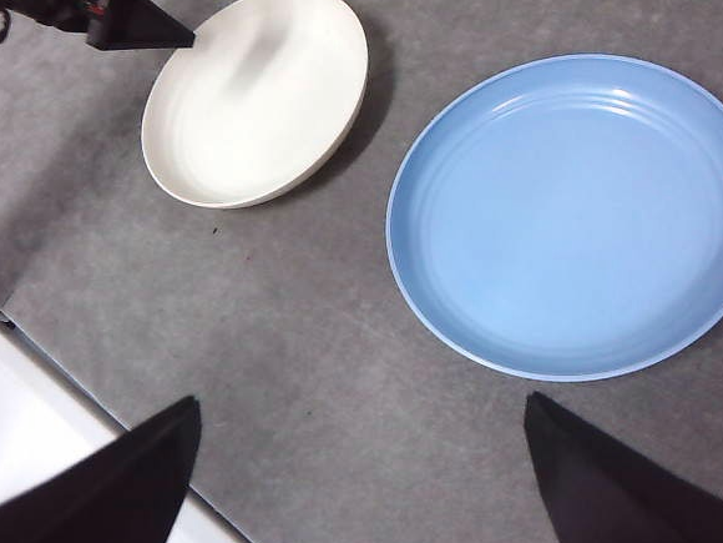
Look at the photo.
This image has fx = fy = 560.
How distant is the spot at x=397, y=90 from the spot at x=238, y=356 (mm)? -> They're about 224 mm apart.
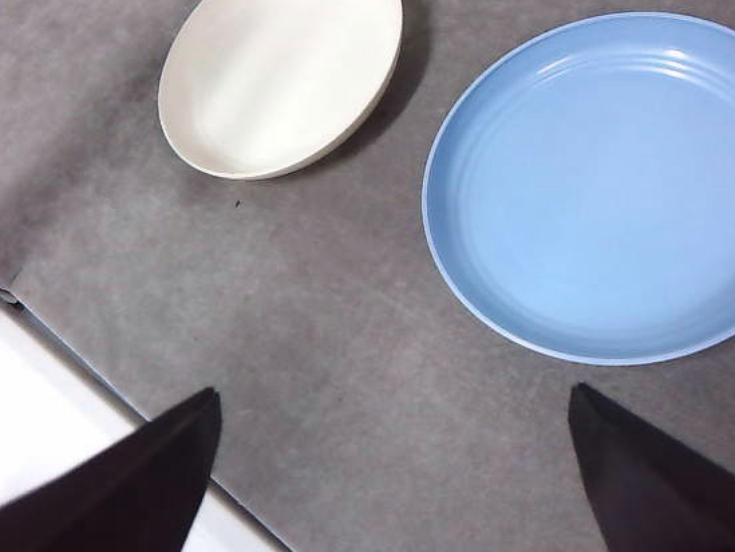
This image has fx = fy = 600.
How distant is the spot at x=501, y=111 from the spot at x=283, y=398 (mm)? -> They're about 219 mm apart.
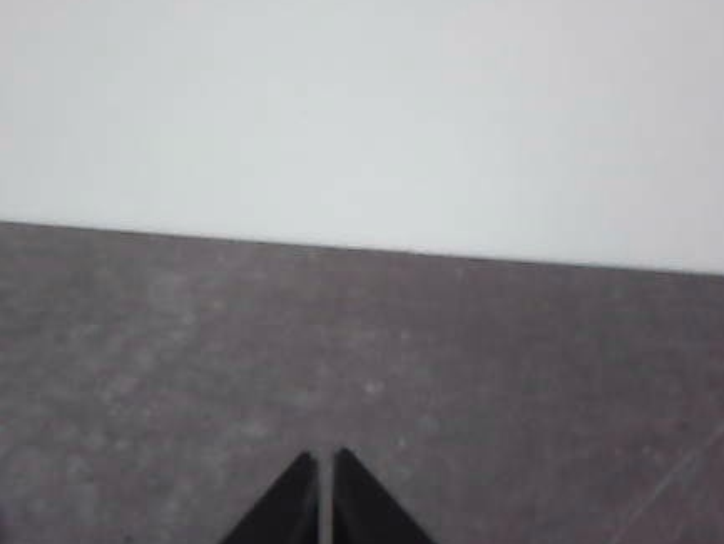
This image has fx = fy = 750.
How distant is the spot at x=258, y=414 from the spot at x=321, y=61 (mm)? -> They're about 367 mm apart.
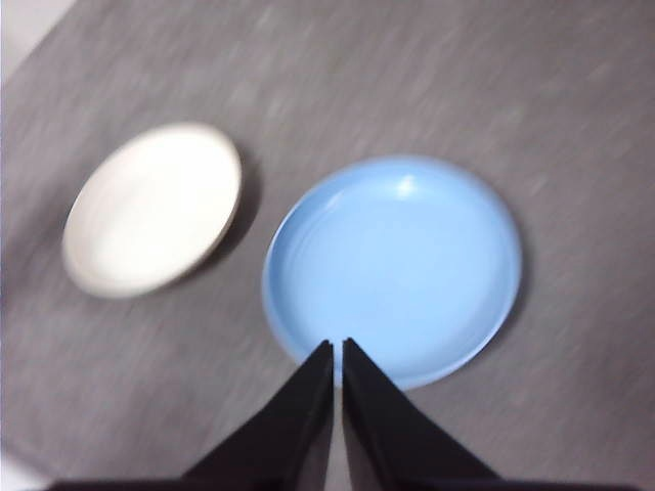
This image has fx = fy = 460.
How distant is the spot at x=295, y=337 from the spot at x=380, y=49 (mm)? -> They're about 338 mm apart.
